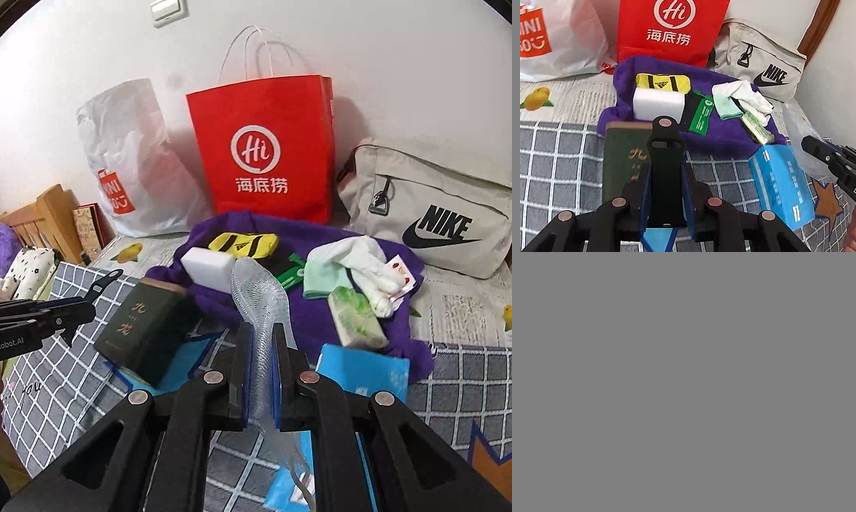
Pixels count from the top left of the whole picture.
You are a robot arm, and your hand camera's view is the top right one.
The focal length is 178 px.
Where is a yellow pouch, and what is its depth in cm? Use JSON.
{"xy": [663, 81], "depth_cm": 35.6}
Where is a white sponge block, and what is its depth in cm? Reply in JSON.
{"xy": [658, 103], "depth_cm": 27.6}
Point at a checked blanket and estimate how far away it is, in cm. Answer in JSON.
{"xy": [524, 168], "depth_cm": 19.8}
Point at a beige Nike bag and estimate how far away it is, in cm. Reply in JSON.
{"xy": [758, 67], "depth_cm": 40.7}
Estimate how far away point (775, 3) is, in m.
0.41
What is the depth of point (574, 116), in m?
0.29
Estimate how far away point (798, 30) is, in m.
0.49
